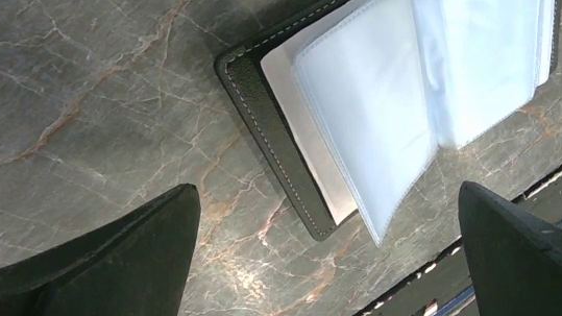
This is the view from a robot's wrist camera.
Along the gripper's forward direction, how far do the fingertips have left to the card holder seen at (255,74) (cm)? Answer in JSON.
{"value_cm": 3.2}
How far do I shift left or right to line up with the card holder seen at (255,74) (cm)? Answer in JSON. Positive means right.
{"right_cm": -2.4}
